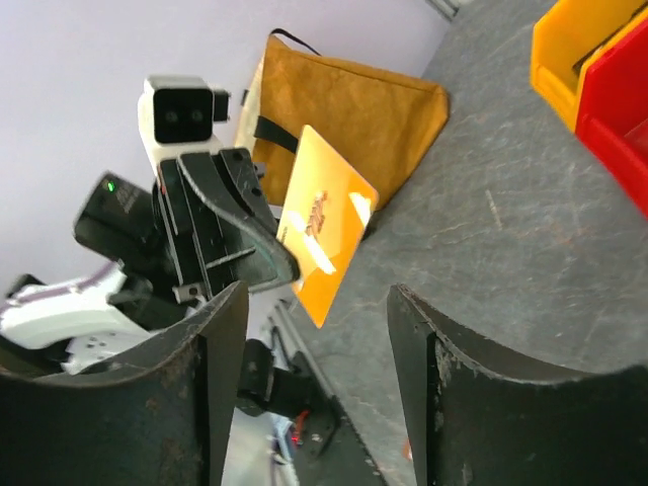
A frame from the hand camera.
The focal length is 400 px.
**Figure out whether the red bin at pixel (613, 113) lies left or right of the hand.**
right

**How much lateral travel brings the tool tip in line with the card, in cm?**
0.6 cm right

**how much further does the gripper need to advance to be level with the card
I need it in cm.**
4.5 cm

**gripper pushed 50 cm where it points... still short of the red bin?**
no

